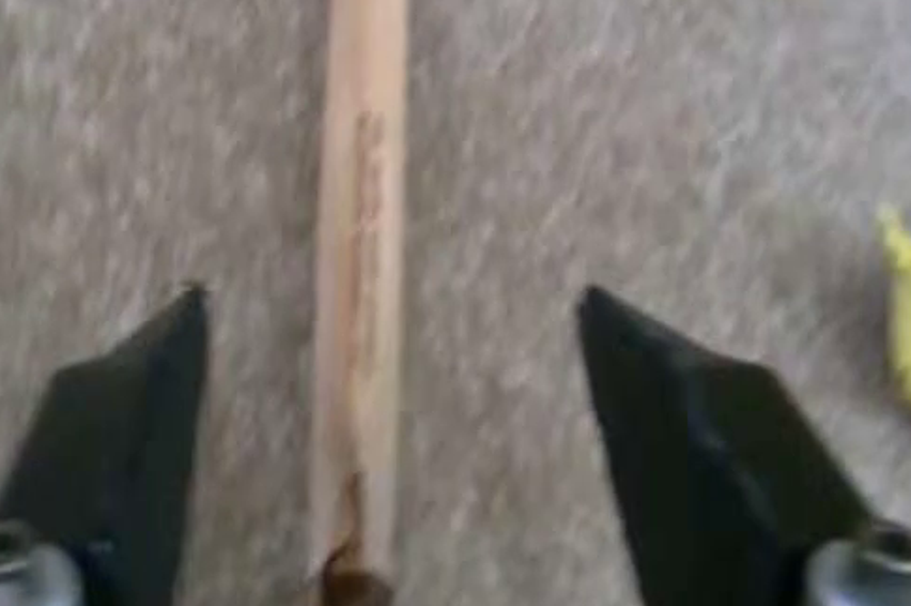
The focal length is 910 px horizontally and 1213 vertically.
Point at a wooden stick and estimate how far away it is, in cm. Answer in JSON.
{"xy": [359, 160], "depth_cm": 17.3}
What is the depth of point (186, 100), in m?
0.184
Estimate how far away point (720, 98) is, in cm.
25.0
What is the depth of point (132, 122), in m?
0.177
